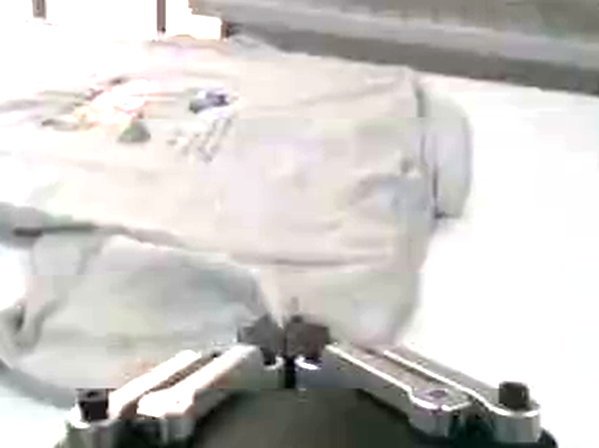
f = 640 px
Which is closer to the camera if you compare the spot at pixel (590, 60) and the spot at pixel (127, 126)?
The spot at pixel (127, 126)

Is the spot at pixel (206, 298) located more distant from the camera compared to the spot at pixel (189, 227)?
No

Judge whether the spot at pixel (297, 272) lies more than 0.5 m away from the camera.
No

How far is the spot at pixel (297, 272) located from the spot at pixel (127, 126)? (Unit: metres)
0.229 m

